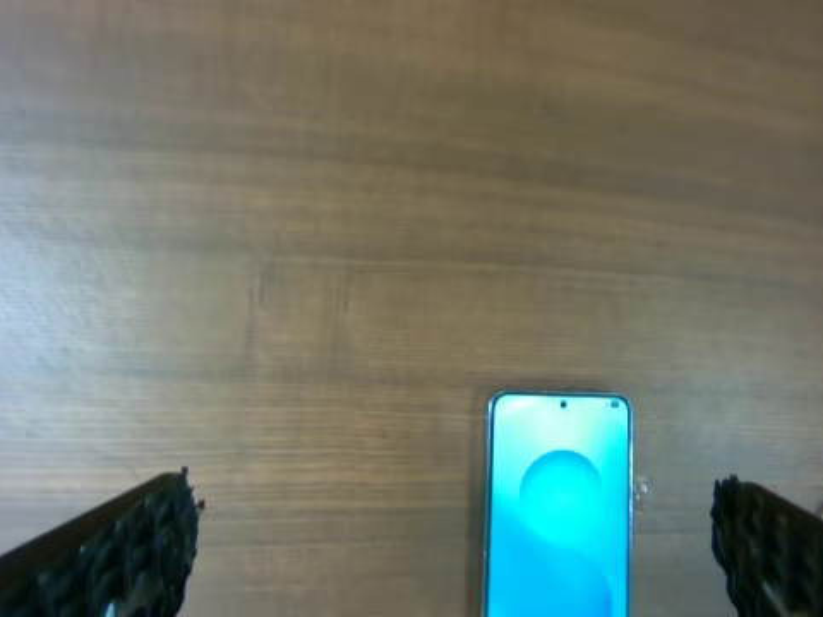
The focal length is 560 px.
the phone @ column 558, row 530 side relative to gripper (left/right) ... Right.
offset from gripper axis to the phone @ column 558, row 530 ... Right 4 cm, then down 13 cm.
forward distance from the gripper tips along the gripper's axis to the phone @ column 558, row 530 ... 11 cm.
